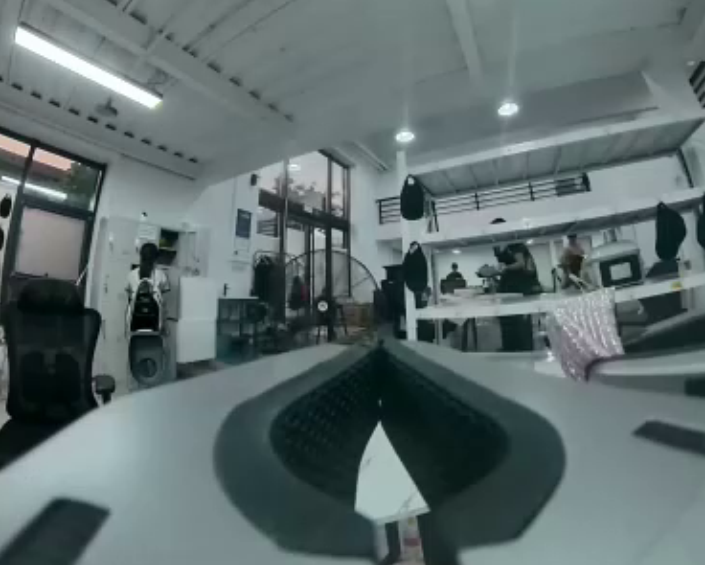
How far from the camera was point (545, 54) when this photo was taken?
5.221 ft

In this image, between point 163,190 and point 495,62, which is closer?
point 495,62

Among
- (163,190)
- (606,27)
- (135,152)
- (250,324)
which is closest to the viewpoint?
(606,27)

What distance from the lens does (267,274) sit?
4.80 metres

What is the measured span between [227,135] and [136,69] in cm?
130.8

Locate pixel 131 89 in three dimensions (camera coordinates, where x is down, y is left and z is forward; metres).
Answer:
(-1.302, 1.702, 1.547)

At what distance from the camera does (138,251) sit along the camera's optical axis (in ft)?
9.72

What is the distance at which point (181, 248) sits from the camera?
3417 millimetres

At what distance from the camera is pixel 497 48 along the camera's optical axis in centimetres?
158.4

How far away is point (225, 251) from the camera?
424.0cm

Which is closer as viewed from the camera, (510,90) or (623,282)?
(623,282)

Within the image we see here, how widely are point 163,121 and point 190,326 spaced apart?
2407 mm

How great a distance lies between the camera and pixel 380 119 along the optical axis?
8.283 ft

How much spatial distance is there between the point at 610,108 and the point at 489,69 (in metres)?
2.10

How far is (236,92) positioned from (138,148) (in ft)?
6.09

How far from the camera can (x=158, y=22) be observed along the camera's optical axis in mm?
1294

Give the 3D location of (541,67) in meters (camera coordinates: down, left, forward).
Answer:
(-1.735, -1.621, 1.691)

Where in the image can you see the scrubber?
(148, 316)
